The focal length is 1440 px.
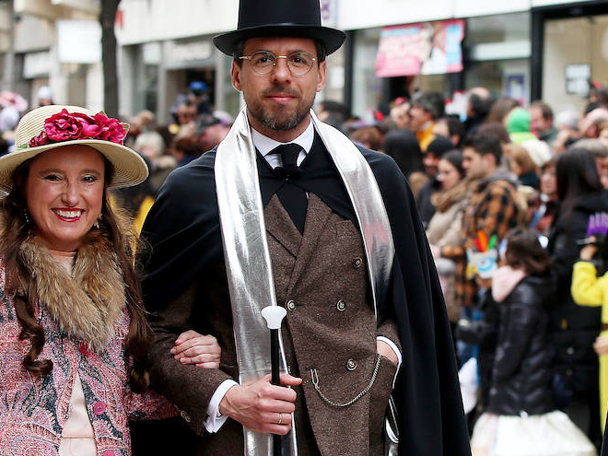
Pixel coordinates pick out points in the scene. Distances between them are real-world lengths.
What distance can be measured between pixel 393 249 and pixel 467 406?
15.4ft

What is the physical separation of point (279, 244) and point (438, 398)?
0.56 m

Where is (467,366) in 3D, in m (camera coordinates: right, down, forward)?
(0.92, 0.78, 8.13)

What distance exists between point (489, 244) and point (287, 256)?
462cm

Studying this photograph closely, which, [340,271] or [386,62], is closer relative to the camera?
[340,271]

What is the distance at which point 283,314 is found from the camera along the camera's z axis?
10.9ft

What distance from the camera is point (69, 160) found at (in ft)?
11.8

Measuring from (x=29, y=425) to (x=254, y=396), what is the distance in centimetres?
53

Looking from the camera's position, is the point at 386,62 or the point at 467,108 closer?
the point at 467,108

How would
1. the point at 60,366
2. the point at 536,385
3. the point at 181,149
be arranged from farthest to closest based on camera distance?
the point at 181,149
the point at 536,385
the point at 60,366

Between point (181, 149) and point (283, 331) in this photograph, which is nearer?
point (283, 331)

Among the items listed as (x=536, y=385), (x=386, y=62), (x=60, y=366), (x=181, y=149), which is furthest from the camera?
(x=386, y=62)

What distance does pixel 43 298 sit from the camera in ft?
11.3

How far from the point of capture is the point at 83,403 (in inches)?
137

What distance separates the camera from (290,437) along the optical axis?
3486 millimetres

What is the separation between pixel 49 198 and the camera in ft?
11.7

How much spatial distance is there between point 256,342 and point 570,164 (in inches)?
188

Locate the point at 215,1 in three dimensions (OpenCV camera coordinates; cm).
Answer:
(-154, -395, 2528)

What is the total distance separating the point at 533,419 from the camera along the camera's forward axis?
7471mm

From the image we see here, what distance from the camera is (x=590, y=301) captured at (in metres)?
7.55

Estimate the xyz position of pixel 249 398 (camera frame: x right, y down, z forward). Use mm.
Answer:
(-127, 395, 3369)

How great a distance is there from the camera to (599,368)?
7651 mm

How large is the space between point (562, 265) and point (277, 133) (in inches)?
172
